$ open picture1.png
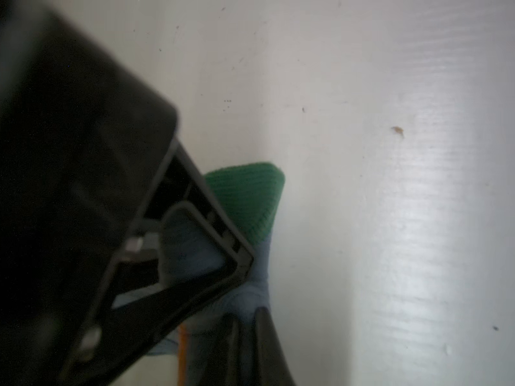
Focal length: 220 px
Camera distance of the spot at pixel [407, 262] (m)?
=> 0.098
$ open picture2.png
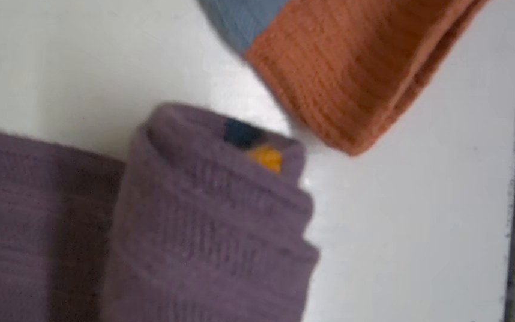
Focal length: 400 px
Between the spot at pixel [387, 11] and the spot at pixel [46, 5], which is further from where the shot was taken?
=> spot at pixel [387, 11]
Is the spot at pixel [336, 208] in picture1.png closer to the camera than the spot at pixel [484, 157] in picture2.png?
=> yes
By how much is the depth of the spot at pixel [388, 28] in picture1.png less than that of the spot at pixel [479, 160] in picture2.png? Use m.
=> 0.033
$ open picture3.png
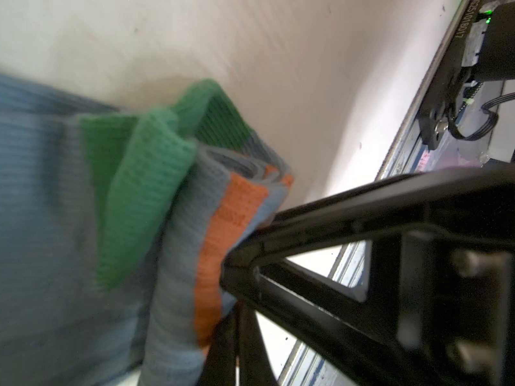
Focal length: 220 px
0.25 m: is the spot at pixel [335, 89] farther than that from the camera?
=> no
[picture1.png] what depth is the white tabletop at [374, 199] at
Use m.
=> 0.102
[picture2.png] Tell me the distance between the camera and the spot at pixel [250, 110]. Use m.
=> 0.106
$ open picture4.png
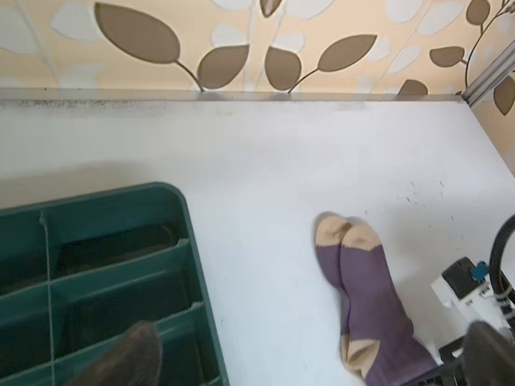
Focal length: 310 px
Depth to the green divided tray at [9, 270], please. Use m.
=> 0.358
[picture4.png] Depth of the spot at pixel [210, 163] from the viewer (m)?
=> 0.471
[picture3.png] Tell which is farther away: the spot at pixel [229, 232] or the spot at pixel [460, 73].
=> spot at pixel [460, 73]
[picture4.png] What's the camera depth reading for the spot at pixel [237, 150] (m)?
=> 0.490
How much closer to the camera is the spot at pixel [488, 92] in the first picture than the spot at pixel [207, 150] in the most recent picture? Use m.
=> 0.388
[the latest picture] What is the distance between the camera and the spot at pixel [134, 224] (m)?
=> 0.389
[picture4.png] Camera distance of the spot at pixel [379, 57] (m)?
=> 0.558
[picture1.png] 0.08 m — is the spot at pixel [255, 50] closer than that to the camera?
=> no
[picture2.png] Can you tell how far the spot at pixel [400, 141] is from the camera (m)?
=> 0.123
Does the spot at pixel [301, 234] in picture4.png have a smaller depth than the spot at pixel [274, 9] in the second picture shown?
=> no
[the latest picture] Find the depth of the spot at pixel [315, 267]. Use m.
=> 0.433
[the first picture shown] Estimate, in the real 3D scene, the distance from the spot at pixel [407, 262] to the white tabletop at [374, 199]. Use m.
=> 0.029
